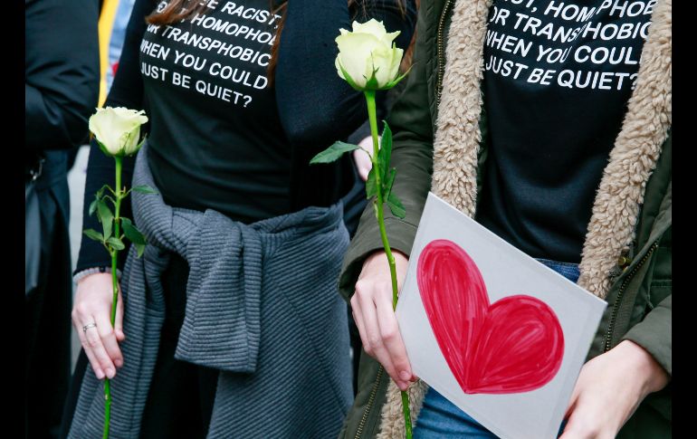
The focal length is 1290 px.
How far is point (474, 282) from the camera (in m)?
1.27
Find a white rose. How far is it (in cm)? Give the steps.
Location: (368, 56)
Opposite edges: (353, 22), (384, 89)
Span in the image = √((384 - 353)² + (89 - 22)²) = 74 px
True span ≈ 7.0 cm
Distance = focal length × true span / span in the image = 1290 × 7.0 / 74 = 122.0 cm
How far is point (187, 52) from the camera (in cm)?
177.5
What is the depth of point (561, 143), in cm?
142.0
